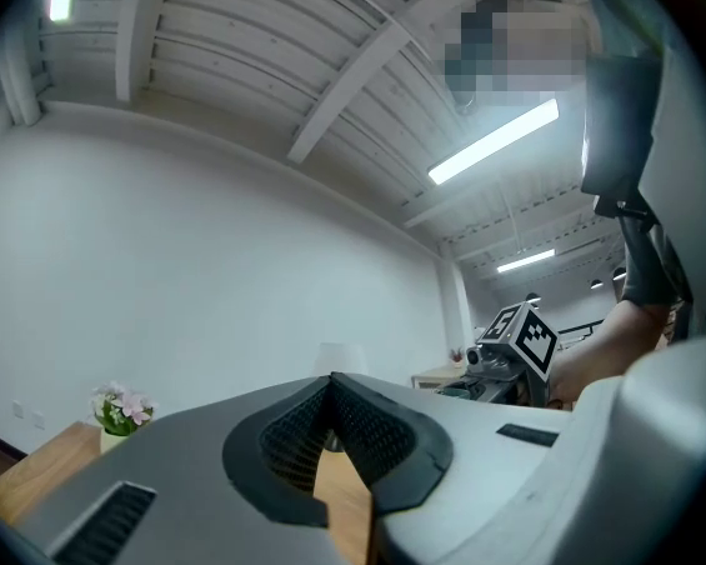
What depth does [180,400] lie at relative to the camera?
0.679 meters

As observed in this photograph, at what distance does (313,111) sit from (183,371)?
202.0cm

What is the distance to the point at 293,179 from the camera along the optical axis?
155.8cm

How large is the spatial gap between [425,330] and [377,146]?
2.261 m

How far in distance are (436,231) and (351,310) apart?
2400 millimetres

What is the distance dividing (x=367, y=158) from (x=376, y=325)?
5.742 ft

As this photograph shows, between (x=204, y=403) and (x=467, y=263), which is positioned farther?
(x=467, y=263)

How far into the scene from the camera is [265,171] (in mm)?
1375

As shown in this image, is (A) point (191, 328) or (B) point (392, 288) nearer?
(A) point (191, 328)

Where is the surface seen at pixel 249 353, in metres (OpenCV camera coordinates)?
(-0.624, 0.439, 1.011)

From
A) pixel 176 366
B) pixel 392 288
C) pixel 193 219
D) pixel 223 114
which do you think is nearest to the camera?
pixel 176 366

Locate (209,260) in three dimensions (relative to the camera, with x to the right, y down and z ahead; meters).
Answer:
(-0.883, -0.131, 0.965)

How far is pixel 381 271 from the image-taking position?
207.7 cm

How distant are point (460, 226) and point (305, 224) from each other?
2.728 meters

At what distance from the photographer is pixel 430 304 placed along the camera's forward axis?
2697 mm

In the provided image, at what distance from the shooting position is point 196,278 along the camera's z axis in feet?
2.940

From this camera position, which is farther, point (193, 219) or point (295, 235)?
point (295, 235)

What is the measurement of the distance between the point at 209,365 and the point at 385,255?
6.488ft

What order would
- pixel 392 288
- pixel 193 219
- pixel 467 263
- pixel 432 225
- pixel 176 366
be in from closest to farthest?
pixel 176 366, pixel 193 219, pixel 392 288, pixel 432 225, pixel 467 263

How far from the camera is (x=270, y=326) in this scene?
114.3 centimetres

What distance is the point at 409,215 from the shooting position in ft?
7.940

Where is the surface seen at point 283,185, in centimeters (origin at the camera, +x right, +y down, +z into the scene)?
(-60.6, -85.9, 147.0)

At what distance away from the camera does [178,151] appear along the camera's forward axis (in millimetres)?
874
